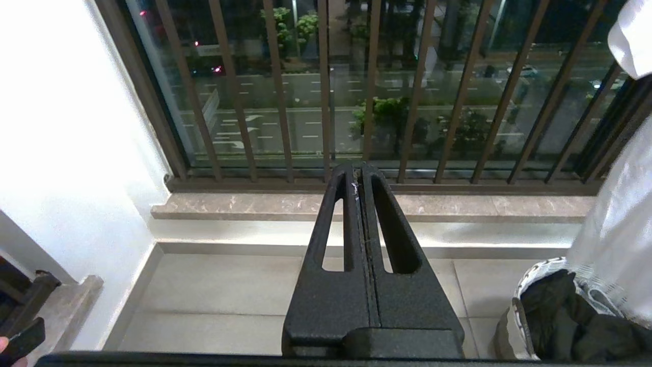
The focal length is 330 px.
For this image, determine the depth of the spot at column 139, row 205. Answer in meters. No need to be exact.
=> The spot at column 139, row 205 lies at roughly 1.13 m from the camera.
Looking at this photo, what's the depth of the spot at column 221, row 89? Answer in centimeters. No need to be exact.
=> Measured from the camera, the spot at column 221, row 89 is 94 cm away.
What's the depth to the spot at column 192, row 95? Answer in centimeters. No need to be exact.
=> The spot at column 192, row 95 has a depth from the camera of 96 cm.
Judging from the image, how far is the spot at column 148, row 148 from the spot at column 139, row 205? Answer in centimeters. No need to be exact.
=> The Euclidean distance from the spot at column 148, row 148 to the spot at column 139, row 205 measures 22 cm.
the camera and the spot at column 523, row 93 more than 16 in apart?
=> Yes.
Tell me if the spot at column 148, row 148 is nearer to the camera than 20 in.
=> No.
